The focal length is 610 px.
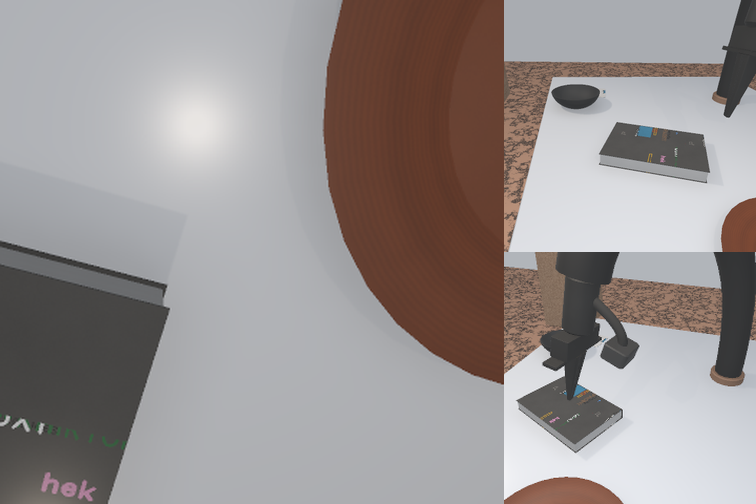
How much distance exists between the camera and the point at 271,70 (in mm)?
219

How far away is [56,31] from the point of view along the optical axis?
203 millimetres

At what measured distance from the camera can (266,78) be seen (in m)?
0.220

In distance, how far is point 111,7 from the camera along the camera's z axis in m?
0.204

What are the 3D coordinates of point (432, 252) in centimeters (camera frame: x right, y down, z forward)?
(6.7, 0.0, 23.9)

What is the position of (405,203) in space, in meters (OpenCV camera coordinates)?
(0.055, -0.017, 0.231)

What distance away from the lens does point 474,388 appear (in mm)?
274

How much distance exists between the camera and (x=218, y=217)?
0.761ft

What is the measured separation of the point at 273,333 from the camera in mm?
250

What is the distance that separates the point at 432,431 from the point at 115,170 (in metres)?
0.179

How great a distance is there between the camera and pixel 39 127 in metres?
0.211

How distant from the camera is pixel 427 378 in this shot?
26.9 centimetres

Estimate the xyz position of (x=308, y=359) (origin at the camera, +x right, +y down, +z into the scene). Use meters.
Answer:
(0.023, 0.045, 0.257)
